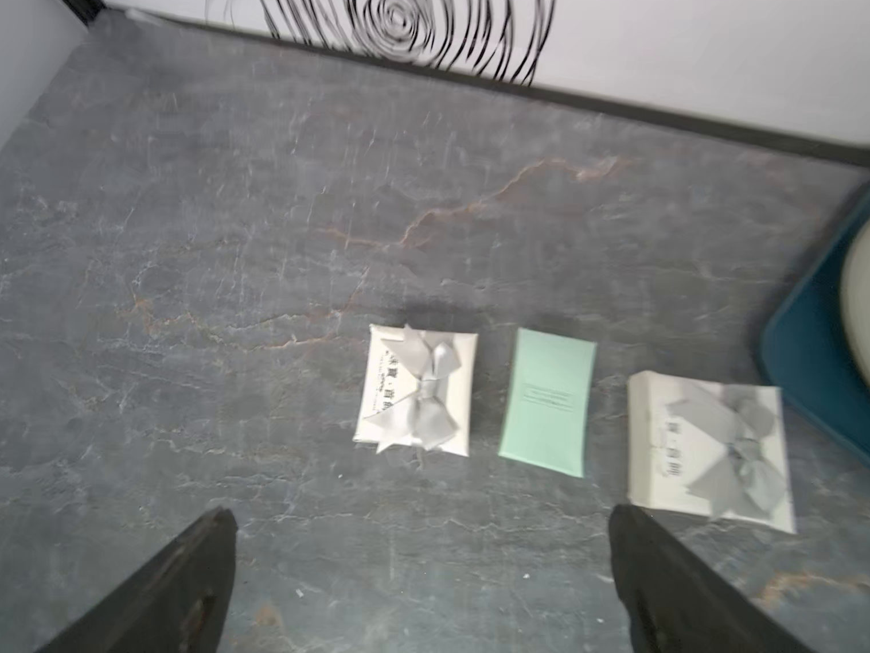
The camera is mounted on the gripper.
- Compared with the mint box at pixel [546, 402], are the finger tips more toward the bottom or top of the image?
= bottom
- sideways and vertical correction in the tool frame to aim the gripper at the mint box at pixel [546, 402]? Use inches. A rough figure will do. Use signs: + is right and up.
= 3, -3
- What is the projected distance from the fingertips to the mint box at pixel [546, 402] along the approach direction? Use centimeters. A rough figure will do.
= 13
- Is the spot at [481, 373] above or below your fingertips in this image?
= above
